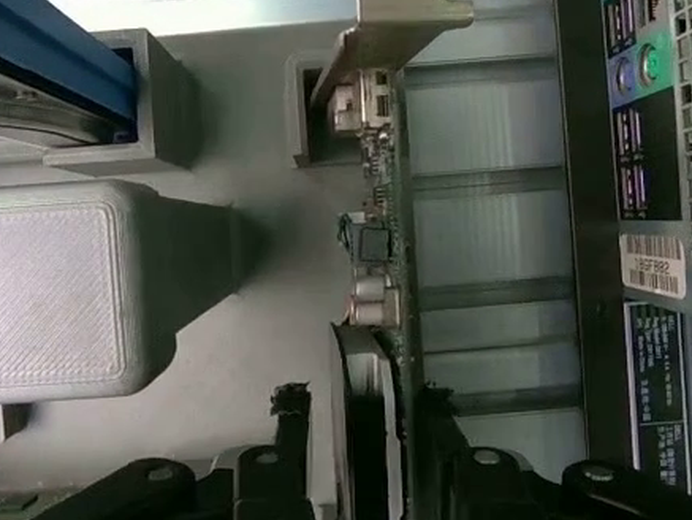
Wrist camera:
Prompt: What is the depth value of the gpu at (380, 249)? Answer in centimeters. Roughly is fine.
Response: I'd say 15 cm.

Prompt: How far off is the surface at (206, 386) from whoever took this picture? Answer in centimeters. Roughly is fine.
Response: Its depth is about 22 cm.

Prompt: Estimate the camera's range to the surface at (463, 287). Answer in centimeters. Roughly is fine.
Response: 23 cm from the camera.

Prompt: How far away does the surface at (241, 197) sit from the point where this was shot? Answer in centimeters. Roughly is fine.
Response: About 22 cm from the camera.

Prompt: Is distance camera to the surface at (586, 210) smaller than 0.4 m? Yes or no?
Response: Yes.

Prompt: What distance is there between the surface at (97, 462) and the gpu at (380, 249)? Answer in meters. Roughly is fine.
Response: Around 0.14 m.

